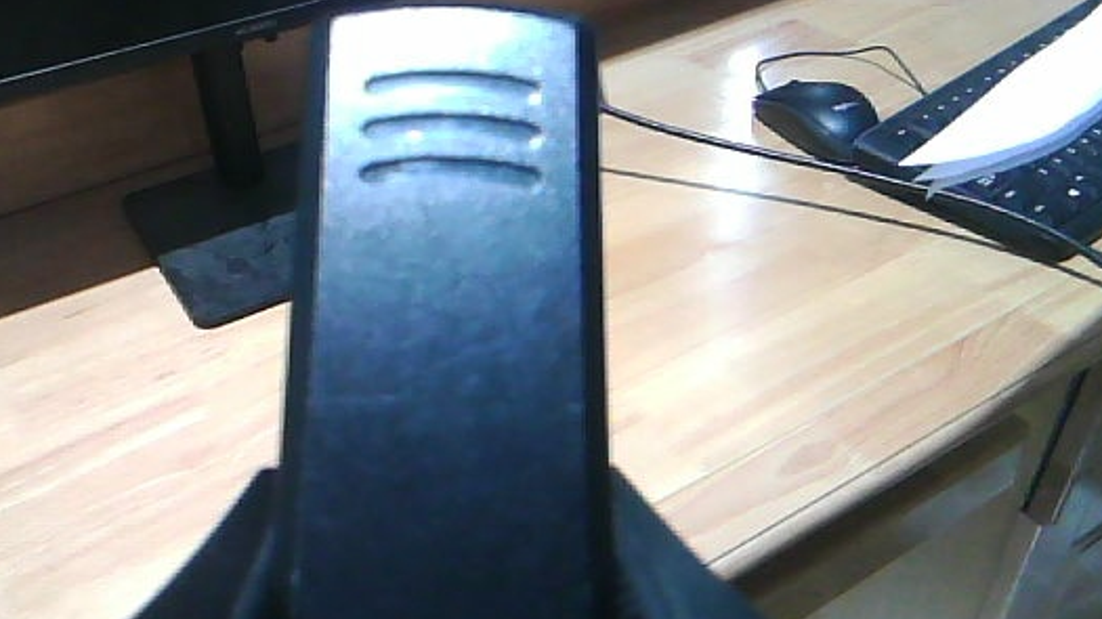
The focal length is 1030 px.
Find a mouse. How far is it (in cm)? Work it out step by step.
Location: (813, 114)
Opposite edges: (795, 143), (833, 82)
Apparent span = √((833 - 795)² + (143 - 82)²) = 72 px
Actual span ≈ 5.6 cm
Distance = focal length × actual span / apparent span = 1030 × 5.6 / 72 = 80.1 cm
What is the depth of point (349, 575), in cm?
9.4
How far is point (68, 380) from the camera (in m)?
0.601
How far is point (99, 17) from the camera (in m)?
0.558
